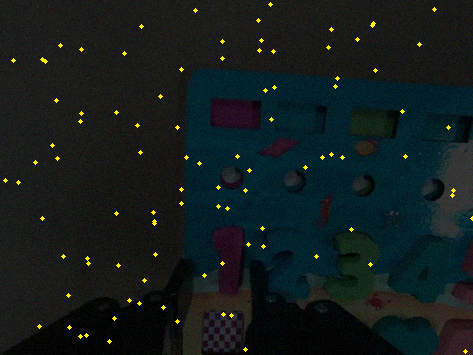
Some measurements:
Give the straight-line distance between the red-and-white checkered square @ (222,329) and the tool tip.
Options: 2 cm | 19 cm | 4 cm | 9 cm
4 cm
